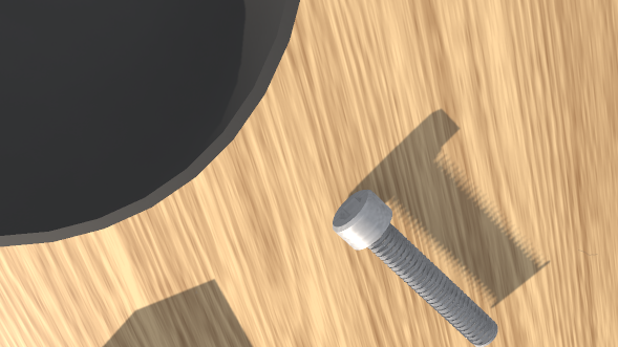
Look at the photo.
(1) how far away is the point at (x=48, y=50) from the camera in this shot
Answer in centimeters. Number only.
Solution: 19.1
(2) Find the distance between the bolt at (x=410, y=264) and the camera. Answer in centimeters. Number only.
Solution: 21.5
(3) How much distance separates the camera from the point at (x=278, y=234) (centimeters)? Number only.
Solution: 22.4
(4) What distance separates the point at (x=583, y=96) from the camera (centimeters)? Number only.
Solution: 21.1
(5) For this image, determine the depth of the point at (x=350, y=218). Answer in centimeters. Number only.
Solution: 20.5
